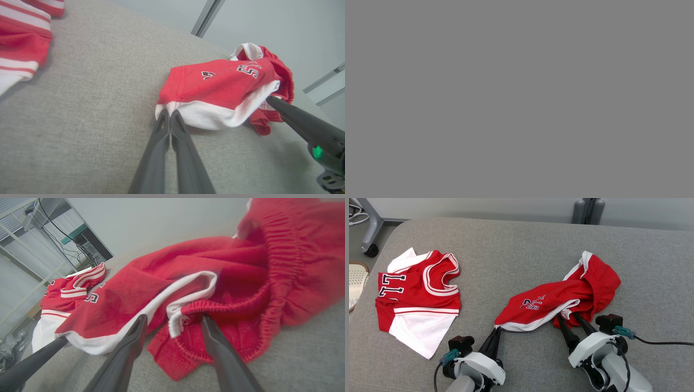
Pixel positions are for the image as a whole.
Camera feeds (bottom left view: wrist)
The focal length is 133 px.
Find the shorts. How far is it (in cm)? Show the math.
Pixel: (215, 268)
Edges: (186, 241), (248, 362)
Apparent size = √((248 - 186)² + (362 - 241)²) = 136 px
Physical size ≈ 9.8 cm
Depth = focal length · physical size / apparent size = 133 · 9.8 / 136 = 9.6 cm
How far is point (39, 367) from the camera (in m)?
0.133
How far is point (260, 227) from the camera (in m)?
0.089
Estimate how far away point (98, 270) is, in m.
0.332
